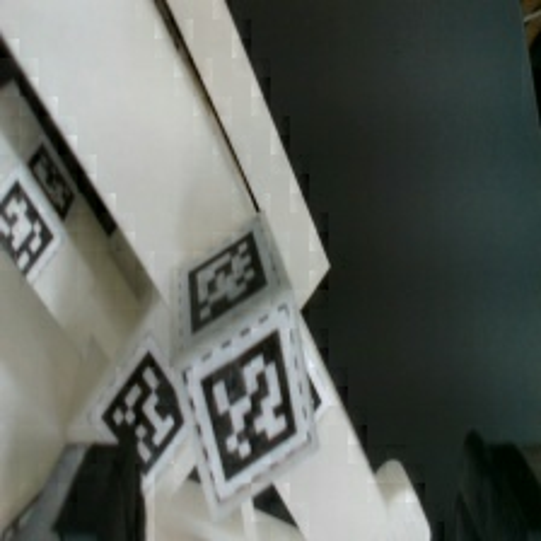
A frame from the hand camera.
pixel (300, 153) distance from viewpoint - 228 mm
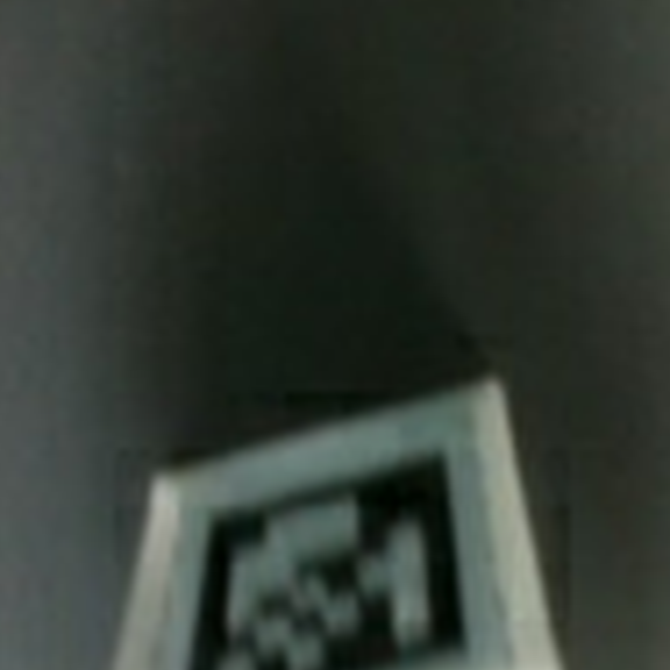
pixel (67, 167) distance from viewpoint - 95 mm
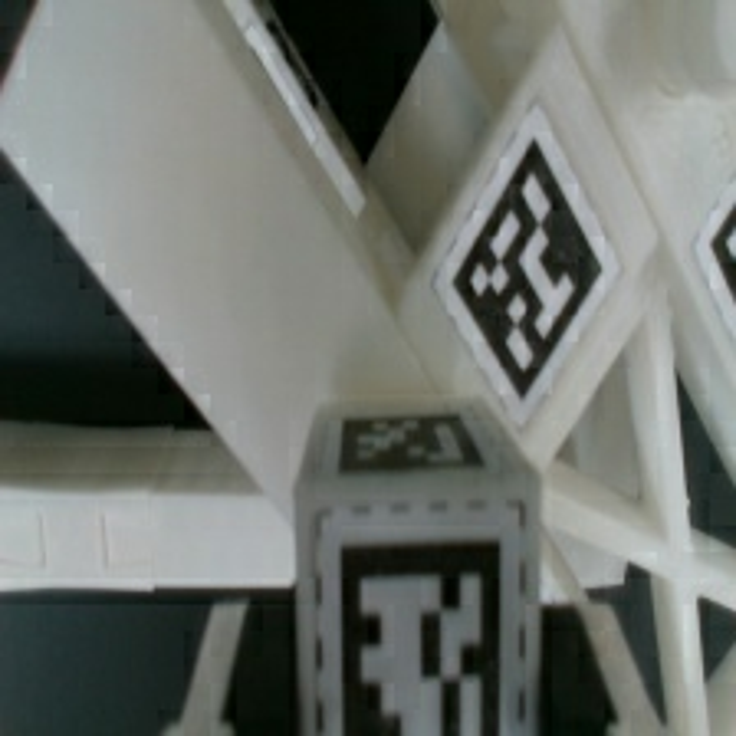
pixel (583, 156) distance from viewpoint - 90 mm
